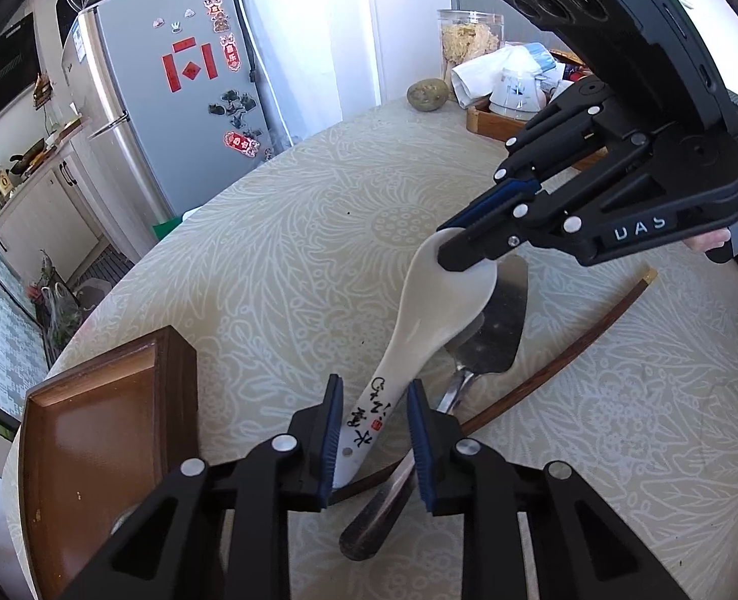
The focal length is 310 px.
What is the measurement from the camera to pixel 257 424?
0.426 feet

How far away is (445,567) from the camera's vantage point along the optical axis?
0.083 meters

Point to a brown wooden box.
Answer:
(100,426)

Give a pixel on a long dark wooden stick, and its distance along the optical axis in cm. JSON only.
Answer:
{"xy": [554, 366], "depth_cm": 12.8}

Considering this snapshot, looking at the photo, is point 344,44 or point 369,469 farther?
point 344,44

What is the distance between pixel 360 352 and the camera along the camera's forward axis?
148 mm

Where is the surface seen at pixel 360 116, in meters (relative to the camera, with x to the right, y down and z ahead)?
(-0.012, -0.242, 0.359)

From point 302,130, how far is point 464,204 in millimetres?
736

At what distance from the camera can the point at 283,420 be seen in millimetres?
130

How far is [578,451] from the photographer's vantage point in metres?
0.102

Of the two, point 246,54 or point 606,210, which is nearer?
point 606,210

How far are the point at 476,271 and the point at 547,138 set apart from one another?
0.256ft

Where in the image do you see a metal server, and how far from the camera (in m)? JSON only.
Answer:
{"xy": [494, 336], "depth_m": 0.144}

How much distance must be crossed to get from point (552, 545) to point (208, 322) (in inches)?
7.61

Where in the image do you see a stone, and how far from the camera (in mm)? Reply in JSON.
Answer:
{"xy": [428, 97], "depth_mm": 328}

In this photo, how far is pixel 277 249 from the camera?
204 mm

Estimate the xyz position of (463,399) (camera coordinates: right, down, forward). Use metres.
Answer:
(0.041, 0.044, 0.127)

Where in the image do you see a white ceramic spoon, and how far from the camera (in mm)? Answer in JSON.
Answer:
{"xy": [428, 315], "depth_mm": 138}

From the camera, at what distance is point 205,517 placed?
0.161 feet

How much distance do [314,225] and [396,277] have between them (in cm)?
7.8

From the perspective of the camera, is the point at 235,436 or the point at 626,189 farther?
the point at 235,436

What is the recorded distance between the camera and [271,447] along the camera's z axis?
0.232ft
